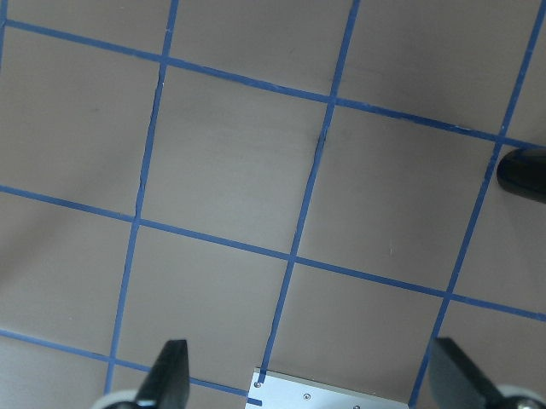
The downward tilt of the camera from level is 79°.
